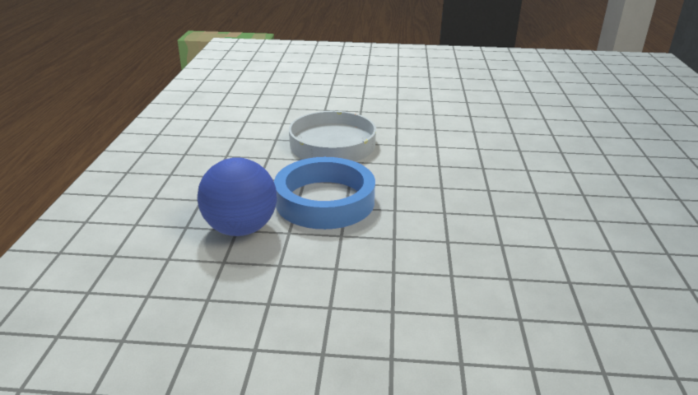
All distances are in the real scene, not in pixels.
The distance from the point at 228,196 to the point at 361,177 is 148 mm.
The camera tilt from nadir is 59 deg.
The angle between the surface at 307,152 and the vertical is 1 deg.
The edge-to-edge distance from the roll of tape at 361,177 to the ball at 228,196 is 8 mm.
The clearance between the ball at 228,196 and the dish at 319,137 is 110 mm.
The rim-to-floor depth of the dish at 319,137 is 16 mm.
